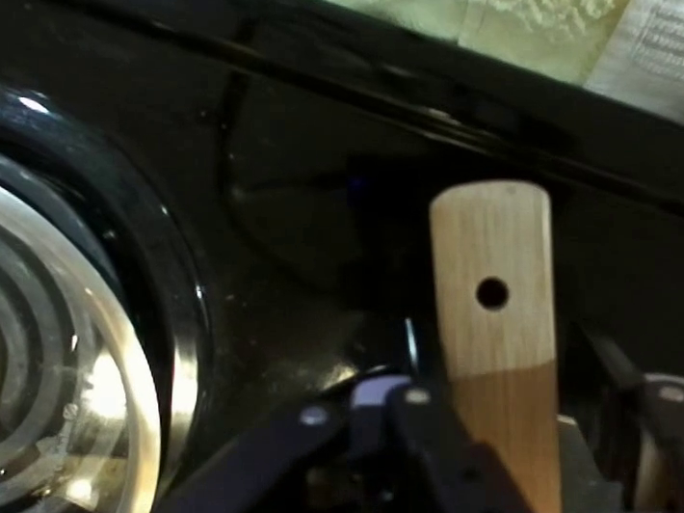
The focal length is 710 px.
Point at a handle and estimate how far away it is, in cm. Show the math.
Pixel: (486, 216)
Edge pixels: (443, 352), (555, 347)
Size in the image = sqrt((555 - 443)^2 + (352 - 347)^2) = 112 px
Real size ≈ 2.4 cm
Distance = focal length * real size / size in the image = 710 * 2.4 / 112 = 15.2 cm
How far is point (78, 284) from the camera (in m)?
0.222
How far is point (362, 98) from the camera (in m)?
0.228
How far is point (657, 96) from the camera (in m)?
0.305
